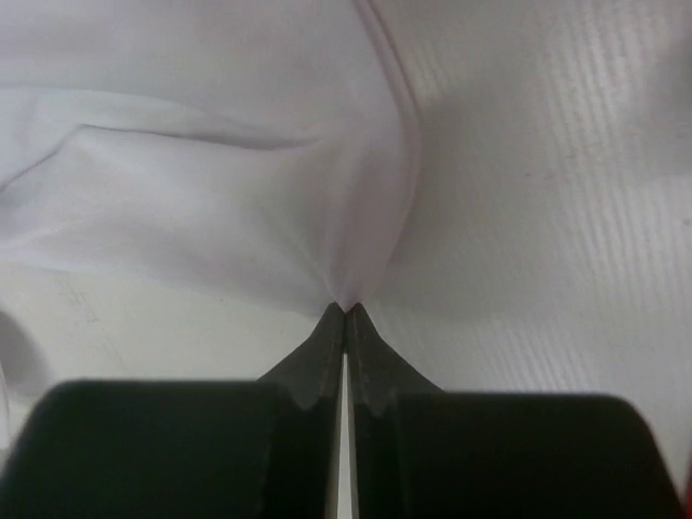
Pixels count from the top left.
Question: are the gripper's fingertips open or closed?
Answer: closed, or very nearly

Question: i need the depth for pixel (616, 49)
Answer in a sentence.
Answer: I'd say 111 mm.

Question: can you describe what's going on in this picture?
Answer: a dark two-fingered gripper is reaching down over a pale surface with fine wood-like lines. its tips are at the edge of a whitish piece of fabric that spreads across the upper left. a bit of something red shows at the lower right edge.

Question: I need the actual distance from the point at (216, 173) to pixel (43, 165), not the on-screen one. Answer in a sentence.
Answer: They're about 80 mm apart.

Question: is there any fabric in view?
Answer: yes, there's a pale, whitish piece of cloth.

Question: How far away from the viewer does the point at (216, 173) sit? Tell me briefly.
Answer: Approximately 154 mm.

